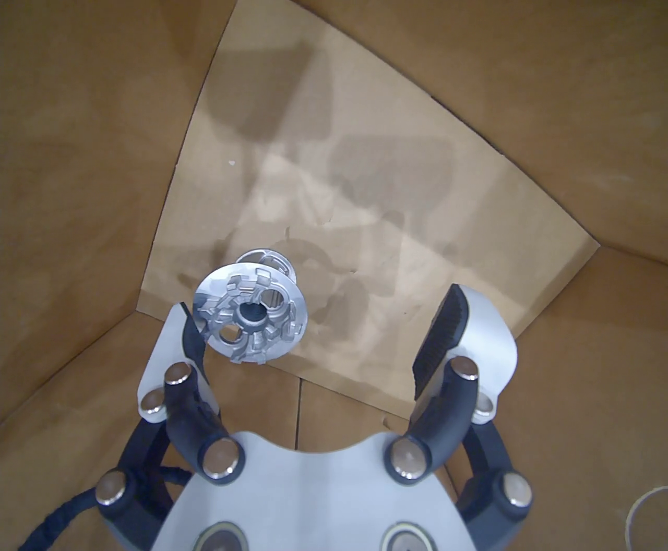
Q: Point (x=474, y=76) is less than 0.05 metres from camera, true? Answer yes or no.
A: no
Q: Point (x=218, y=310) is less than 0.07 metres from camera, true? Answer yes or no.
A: no
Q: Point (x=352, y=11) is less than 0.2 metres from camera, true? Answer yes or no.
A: yes
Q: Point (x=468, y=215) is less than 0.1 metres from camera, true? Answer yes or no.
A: no
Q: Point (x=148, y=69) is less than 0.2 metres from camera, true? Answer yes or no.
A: yes
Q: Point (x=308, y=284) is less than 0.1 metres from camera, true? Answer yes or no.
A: no
